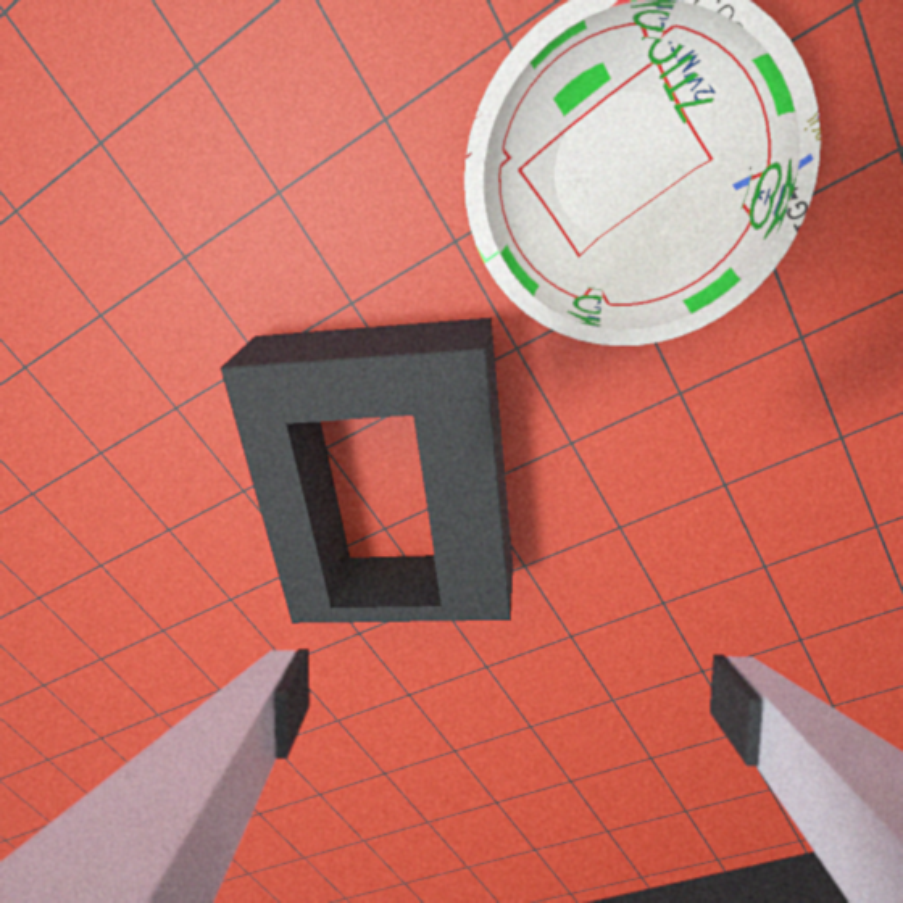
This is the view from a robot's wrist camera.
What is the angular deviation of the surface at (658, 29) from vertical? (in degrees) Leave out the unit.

36

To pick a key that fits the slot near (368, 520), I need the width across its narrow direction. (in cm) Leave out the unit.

4.0

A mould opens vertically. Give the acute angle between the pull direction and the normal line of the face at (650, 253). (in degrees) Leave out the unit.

41

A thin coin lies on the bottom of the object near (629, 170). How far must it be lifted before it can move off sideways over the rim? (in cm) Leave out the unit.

2.6

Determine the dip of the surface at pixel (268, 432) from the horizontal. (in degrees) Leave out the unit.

0

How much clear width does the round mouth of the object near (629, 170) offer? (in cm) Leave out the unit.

7.7

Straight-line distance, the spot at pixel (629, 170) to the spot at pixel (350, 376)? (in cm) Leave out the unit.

9.9

